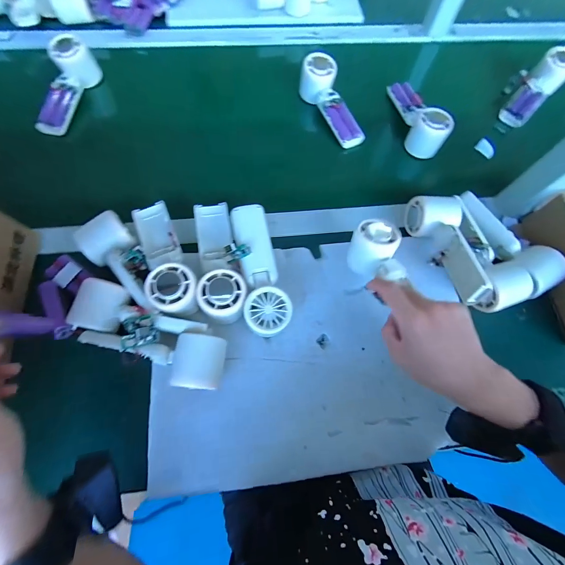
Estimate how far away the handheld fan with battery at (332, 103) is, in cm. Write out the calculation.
Edge pixels: (308, 54), (345, 150)
True size: about 18.0 cm
Size in pixels = sqrt((345 - 308)^2 + (150 - 54)^2) = 103 px
Focal length: about 280 px
Distance from the camera = focal length * true size / size in pixels = 280 * 18.0 / 103 = 48.9 cm
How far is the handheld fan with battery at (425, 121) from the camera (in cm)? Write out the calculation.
Edge pixels: (386, 87), (450, 134)
True size: about 13.8 cm
Size in pixels = sqrt((450 - 386)^2 + (134 - 87)^2) = 79 px
Distance from the camera = focal length * true size / size in pixels = 280 * 13.8 / 79 = 48.9 cm
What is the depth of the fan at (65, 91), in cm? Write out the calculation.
Edge pixels: (72, 34), (56, 136)
True size: about 17.4 cm
Size in pixels = sqrt((72 - 56)^2 + (136 - 34)^2) = 103 px
Distance from the camera = focal length * true size / size in pixels = 280 * 17.4 / 103 = 47.3 cm
